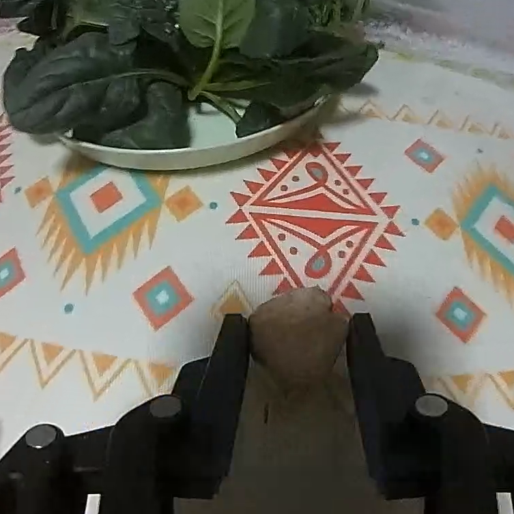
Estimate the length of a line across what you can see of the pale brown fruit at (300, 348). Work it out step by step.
True span ≈ 2.8 cm
Edge pixels: (294, 289), (305, 385)
Apparent span = √((305 − 294)² + (385 − 289)²) = 97 px
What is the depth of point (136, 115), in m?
0.160
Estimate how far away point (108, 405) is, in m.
0.116
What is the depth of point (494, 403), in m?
0.129
